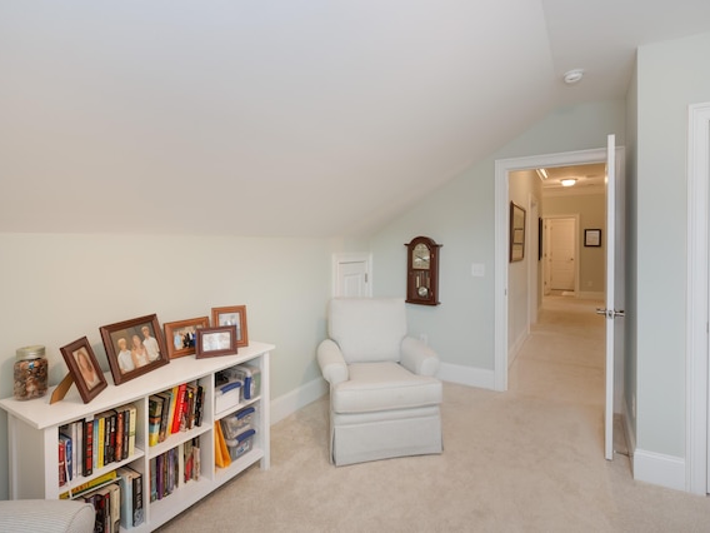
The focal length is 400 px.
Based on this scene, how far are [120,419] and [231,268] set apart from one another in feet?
3.62

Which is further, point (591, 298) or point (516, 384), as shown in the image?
point (591, 298)

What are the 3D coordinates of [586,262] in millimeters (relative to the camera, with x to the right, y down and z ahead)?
(5228, -97, 8843)

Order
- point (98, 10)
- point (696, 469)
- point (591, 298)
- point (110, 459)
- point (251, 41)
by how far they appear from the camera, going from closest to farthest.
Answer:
point (98, 10), point (251, 41), point (110, 459), point (696, 469), point (591, 298)

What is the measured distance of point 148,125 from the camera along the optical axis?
139 cm

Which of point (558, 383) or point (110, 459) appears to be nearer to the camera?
point (110, 459)

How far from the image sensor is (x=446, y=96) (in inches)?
84.5

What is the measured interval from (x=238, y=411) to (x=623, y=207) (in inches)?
113

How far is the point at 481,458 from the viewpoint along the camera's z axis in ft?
7.68

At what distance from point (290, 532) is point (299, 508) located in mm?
157

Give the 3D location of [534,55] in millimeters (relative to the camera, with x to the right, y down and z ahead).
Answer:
(992, -1162, 2175)

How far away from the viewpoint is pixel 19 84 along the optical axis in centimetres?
109

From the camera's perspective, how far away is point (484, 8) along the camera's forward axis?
65.6 inches

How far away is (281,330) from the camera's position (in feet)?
9.56

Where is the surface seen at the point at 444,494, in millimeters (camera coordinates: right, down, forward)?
(453, 1152, 2000)

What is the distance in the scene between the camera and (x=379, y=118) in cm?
202

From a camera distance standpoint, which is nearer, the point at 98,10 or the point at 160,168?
the point at 98,10

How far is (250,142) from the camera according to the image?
1722mm

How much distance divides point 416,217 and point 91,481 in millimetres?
3015

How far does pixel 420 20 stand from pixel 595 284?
893cm

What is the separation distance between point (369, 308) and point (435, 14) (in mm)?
1892

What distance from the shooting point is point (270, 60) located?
1.40m

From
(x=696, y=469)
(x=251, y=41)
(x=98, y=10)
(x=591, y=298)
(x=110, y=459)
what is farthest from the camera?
(x=591, y=298)
